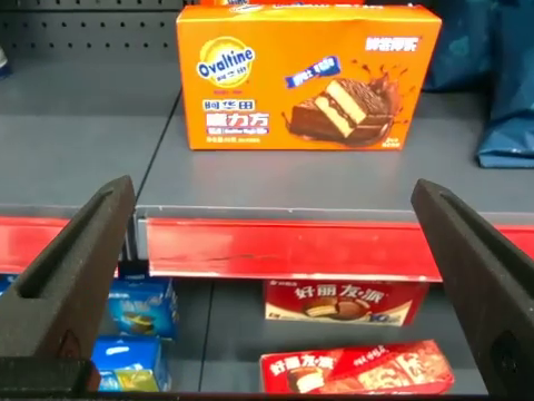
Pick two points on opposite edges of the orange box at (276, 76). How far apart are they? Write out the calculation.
Physical size ~ 17.9 cm
Edges: (181, 76), (422, 77)
Apparent size = sqrt((422 - 181)**2 + (77 - 76)**2) = 241 px
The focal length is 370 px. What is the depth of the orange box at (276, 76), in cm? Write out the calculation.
Distance = focal length * physical size / apparent size = 370 * 17.9 / 241 = 27.5 cm
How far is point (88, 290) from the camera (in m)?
0.09
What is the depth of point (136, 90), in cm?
39.3
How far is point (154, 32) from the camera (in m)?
0.44
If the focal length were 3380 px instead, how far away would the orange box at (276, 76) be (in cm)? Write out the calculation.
Distance = focal length * physical size / apparent size = 3380 * 17.9 / 241 = 251.0 cm
